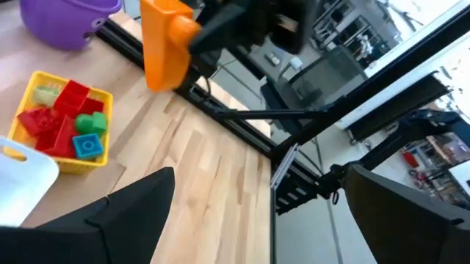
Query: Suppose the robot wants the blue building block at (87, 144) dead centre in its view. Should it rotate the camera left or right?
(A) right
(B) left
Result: B
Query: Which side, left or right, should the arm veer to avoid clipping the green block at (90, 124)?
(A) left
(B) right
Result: B
